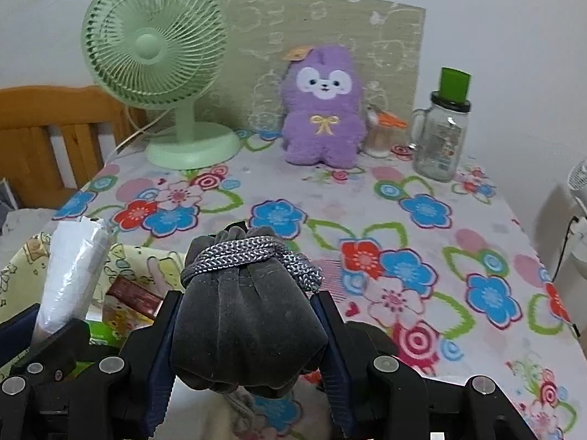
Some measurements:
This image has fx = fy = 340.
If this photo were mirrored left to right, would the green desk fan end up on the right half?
yes
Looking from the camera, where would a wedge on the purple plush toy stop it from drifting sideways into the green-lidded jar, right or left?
right
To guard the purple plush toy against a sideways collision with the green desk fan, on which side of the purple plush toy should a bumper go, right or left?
left
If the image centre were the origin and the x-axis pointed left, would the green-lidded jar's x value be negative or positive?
negative
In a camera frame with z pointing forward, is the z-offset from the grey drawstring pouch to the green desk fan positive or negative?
positive
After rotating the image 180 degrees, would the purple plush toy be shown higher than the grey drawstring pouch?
no
